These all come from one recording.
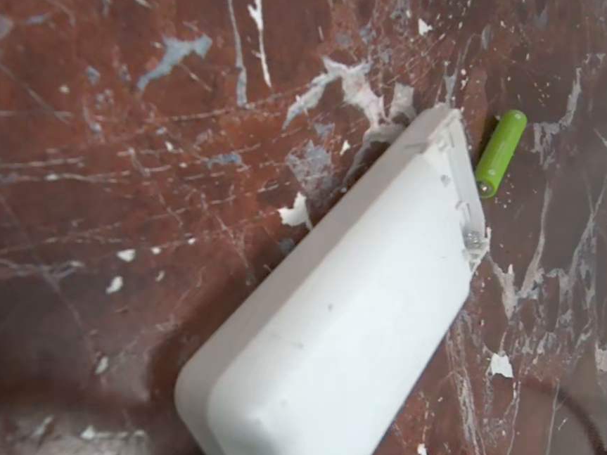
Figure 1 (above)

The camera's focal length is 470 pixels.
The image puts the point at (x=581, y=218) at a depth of thirty-two centimetres.
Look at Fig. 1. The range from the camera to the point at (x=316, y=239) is twelve centimetres.
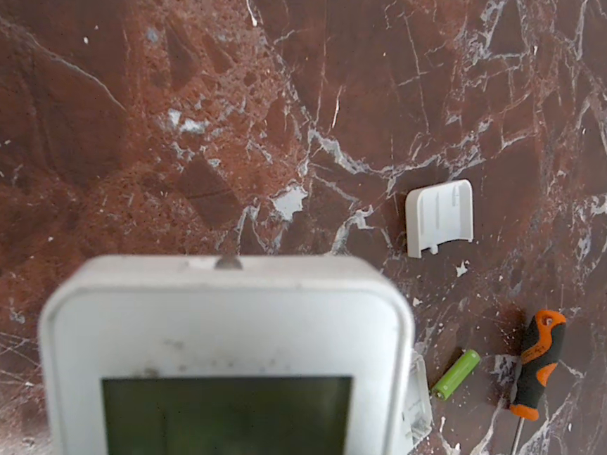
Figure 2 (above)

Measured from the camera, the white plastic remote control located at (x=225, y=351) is seven centimetres away.
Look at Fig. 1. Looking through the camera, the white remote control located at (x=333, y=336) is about eleven centimetres away.
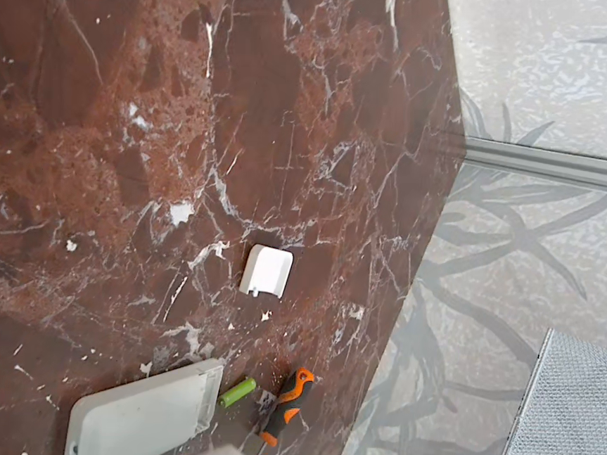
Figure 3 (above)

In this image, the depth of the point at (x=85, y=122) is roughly twenty-two centimetres.
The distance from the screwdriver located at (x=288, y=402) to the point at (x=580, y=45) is fifty-three centimetres.
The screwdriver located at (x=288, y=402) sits forty-seven centimetres from the camera.
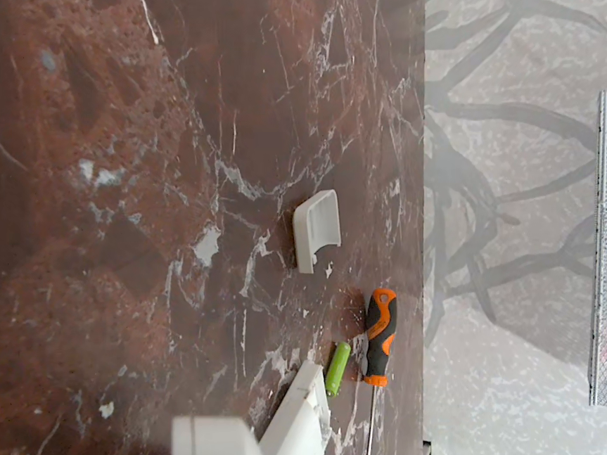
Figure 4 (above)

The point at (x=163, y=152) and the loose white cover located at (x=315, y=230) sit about thirteen centimetres from each other.
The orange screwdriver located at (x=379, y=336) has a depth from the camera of forty-two centimetres.
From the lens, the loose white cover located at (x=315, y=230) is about twenty-nine centimetres away.
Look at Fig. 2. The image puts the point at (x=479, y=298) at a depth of thirty-six centimetres.
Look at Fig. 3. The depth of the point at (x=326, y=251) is forty-nine centimetres.
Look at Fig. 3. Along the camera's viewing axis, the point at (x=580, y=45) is sixty-four centimetres out.
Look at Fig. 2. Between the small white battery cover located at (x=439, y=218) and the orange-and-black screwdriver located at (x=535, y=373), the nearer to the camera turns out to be the small white battery cover.
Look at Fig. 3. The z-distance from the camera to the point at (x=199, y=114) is twenty-eight centimetres.
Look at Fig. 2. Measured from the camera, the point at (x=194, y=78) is twenty centimetres away.
